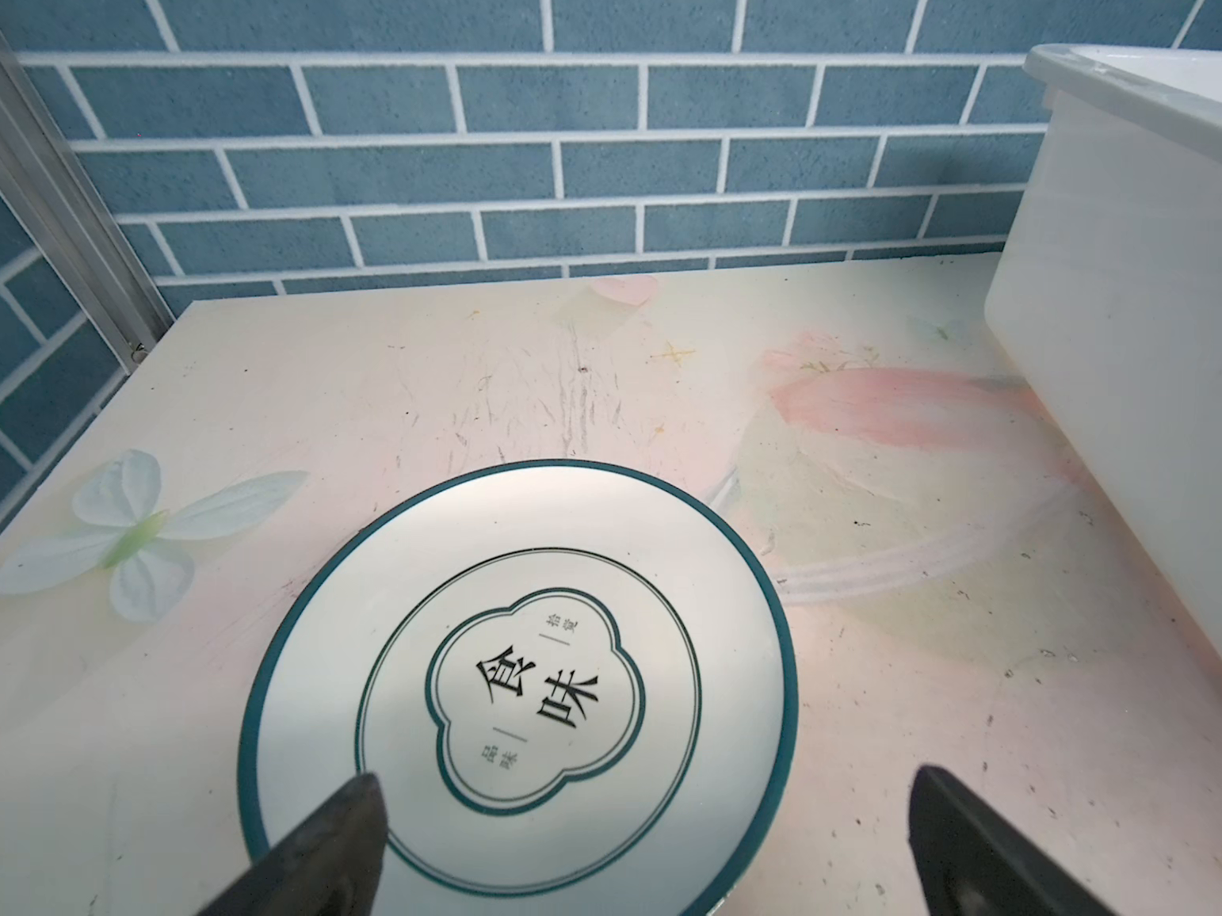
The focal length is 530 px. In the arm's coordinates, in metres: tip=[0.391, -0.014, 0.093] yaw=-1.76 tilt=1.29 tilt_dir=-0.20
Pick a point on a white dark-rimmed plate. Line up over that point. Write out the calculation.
White dark-rimmed plate: at (534, 650)
Going straight down, the gripper lands at: (629, 907)
Error right in the picture ≈ -0.036 m
Error up in the picture ≈ 0.075 m
Picture right, in the arm's axes = (cos(yaw), sin(yaw)) = (cos(-1.76), sin(-1.76)) = (-0.188, -0.982)
Picture up, in the arm's axes = (-sin(yaw), cos(yaw)) = (0.982, -0.188)
Move = error right × picture right + error up × picture up = -0.036 × (-0.188, -0.982) + 0.075 × (0.982, -0.188) = (0.080, 0.021) m
Target = tip + move = (0.391, -0.014) + (0.080, 0.021) = (0.471, 0.007) m
Distance to move = √(0.080² + 0.021²) = 0.083 m
Already lined up (within 0.02 m)? 0.083 ≥ 0.02, so no
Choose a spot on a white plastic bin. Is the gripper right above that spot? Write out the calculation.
White plastic bin: at (1205, 303)
Going straight down, the gripper lands at: (629, 907)
Error right in the picture ≈ 0.208 m
Error up in the picture ≈ 0.149 m
Picture right, in the arm's axes = (cos(yaw), sin(yaw)) = (cos(-1.76), sin(-1.76)) = (-0.188, -0.982)
Picture up, in the arm's axes = (-sin(yaw), cos(yaw)) = (0.982, -0.188)
Move = error right × picture right + error up × picture up = 0.208 × (-0.188, -0.982) + 0.149 × (0.982, -0.188) = (0.107, -0.232) m
Target = tip + move = (0.391, -0.014) + (0.107, -0.232) = (0.498, -0.246) m
Distance to move = √(0.107² + (-0.232)²) = 0.255 m
Lined up (within 0.02 m)? 0.255 ≥ 0.02, so no
